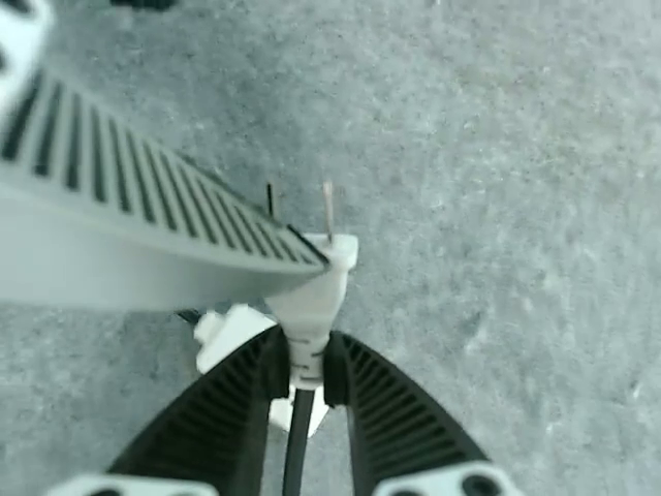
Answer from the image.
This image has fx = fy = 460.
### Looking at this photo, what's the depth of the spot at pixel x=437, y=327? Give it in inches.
7.5

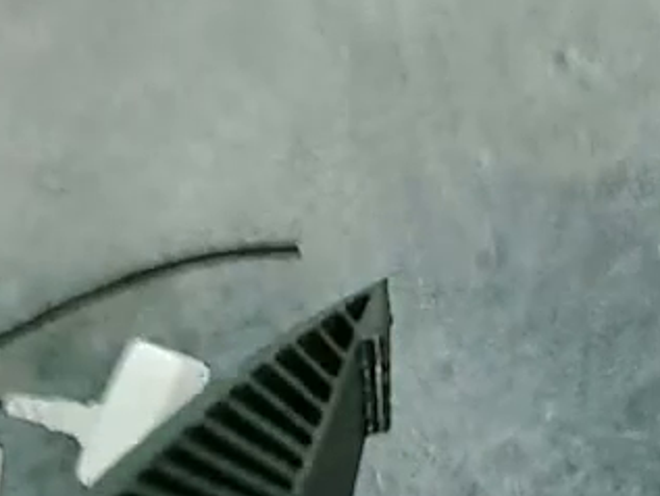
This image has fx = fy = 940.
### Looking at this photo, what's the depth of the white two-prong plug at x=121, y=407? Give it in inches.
12.8

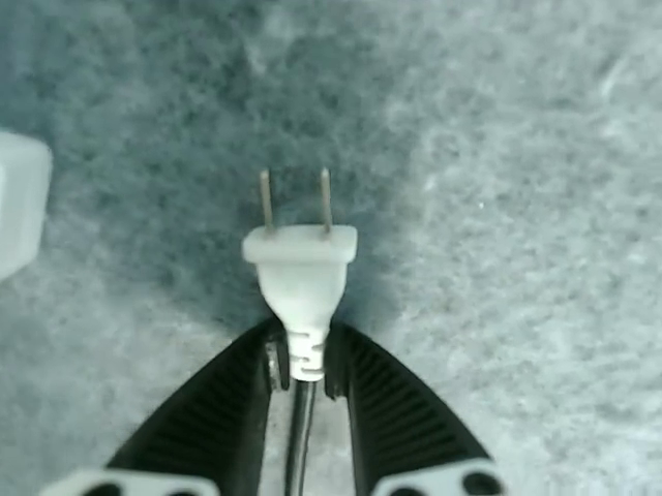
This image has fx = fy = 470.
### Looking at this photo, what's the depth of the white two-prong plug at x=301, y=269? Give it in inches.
4.0

